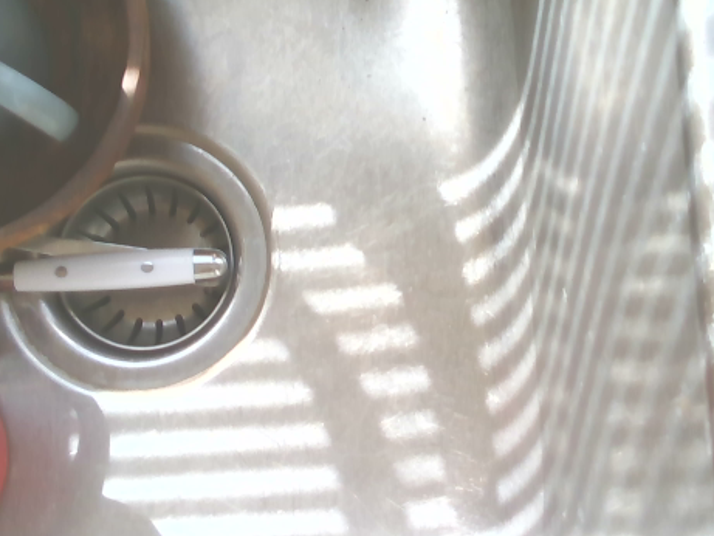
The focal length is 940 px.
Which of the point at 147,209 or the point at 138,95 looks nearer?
the point at 138,95

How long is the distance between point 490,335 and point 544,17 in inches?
5.40

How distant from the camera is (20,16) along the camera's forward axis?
351 millimetres

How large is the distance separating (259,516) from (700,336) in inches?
9.46

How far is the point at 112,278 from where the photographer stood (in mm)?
401

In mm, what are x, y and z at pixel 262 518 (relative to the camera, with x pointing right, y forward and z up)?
(-40, 407, -106)

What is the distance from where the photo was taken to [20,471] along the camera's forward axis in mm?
407

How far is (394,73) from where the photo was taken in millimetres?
417

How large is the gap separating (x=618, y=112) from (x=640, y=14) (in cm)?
3.3

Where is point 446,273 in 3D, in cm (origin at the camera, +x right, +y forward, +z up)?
(3.9, 41.1, -0.2)

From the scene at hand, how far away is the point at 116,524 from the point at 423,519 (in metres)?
0.13

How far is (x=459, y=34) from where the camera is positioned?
0.42 m

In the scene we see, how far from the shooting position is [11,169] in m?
0.38

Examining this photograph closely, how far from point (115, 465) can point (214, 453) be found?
0.04m

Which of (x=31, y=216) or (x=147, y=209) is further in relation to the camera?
(x=147, y=209)

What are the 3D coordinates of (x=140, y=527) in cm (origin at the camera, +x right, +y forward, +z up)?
(-9.2, 40.7, -11.0)

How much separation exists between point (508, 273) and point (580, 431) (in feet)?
0.29

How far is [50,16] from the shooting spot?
39.0cm

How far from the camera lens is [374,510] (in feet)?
1.33

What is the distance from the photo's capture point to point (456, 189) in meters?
0.41
